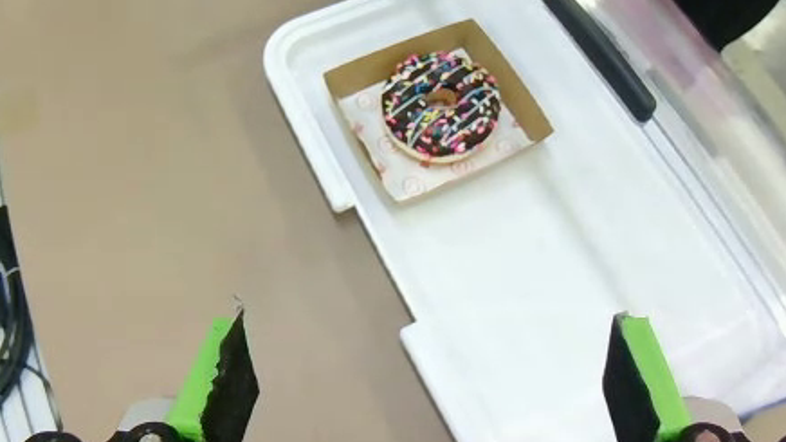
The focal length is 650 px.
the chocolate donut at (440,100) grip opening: 9.2 cm
